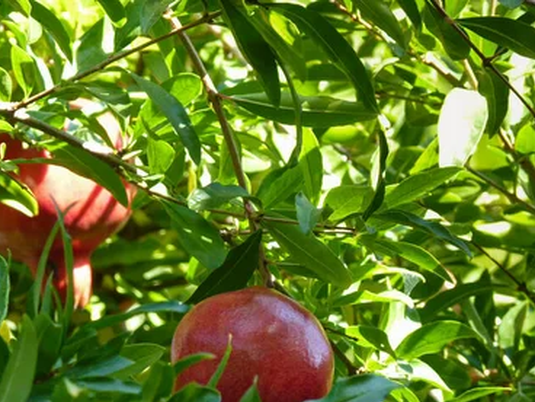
Edge to edge, the green leaf @ (308,112) spans sixteen millimetres.
The longest visible dimension of the green leaf @ (308,112) is seventy-seven millimetres.
From where the picture was taken, the green leaf @ (308,112) is about one thousand eighty-one millimetres away.
